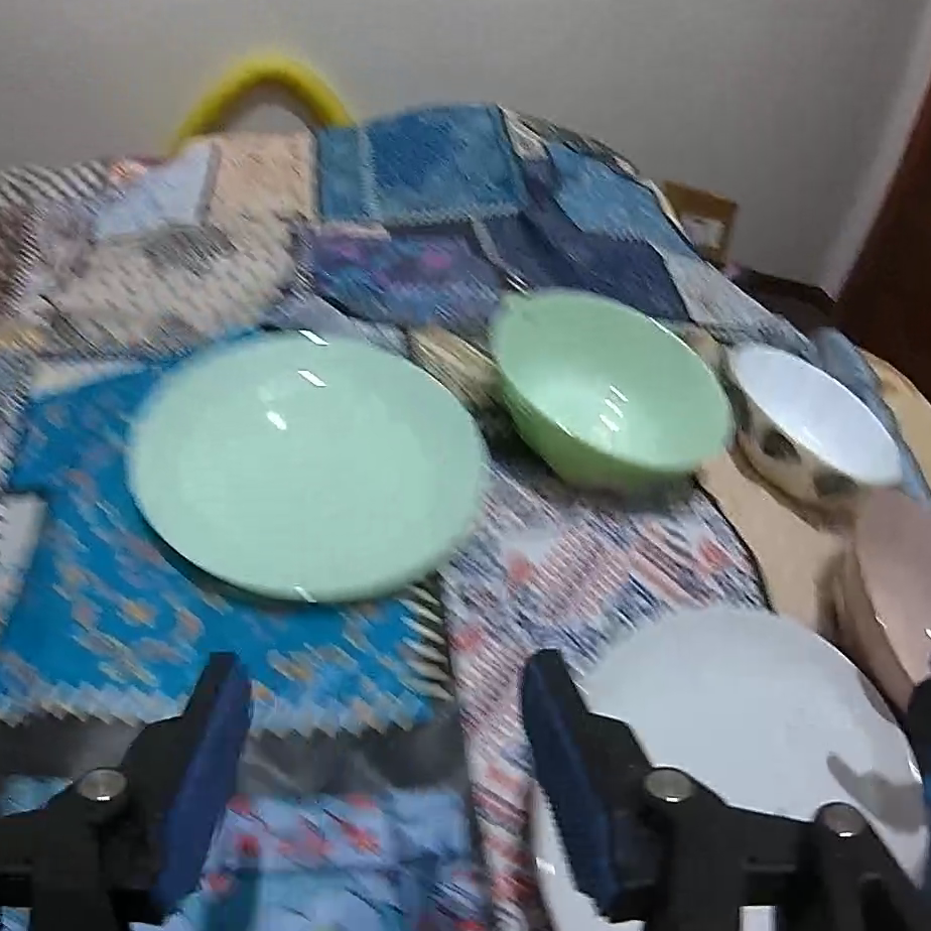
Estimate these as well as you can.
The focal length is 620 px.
Pulling the green plate seen at 299,464 toward the side edge of the photo it's closest to: right or left? Left.
Which vertical edge of the frame is not the closest one to the white bowl seen at 859,455, right or left? Left.
